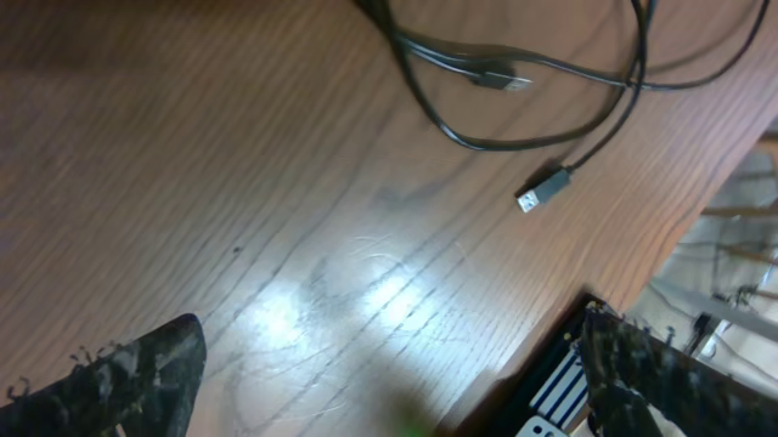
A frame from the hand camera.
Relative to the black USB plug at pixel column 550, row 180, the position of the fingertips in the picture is lower.
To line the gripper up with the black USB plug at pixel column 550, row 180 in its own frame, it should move 115mm right and 21mm down.
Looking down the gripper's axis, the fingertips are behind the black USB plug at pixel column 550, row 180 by 193mm.
